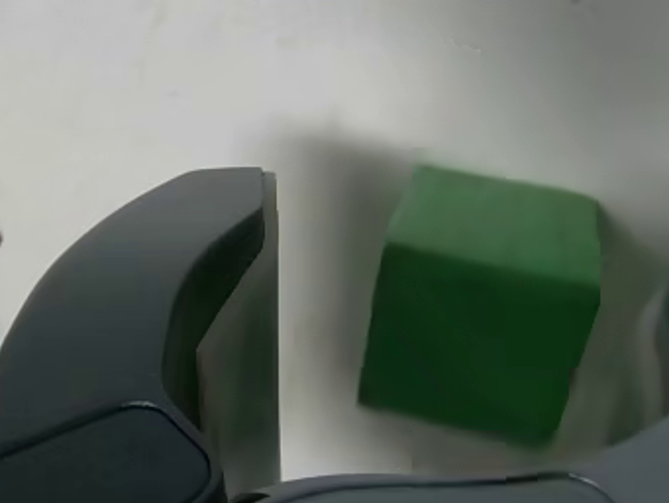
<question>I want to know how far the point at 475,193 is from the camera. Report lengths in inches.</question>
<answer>approximately 6.1 inches</answer>
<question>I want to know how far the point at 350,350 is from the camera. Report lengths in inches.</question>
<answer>approximately 7.9 inches</answer>
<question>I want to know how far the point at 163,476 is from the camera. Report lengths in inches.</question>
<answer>approximately 2.7 inches</answer>
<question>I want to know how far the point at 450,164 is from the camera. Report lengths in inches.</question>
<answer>approximately 6.6 inches</answer>
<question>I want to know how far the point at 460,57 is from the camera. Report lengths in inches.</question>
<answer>approximately 6.2 inches</answer>
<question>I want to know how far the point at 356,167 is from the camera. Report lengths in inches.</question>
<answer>approximately 6.9 inches</answer>
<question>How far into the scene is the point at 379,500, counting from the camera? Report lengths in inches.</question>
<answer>approximately 2.5 inches</answer>
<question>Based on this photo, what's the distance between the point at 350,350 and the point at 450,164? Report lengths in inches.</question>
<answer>approximately 2.3 inches</answer>
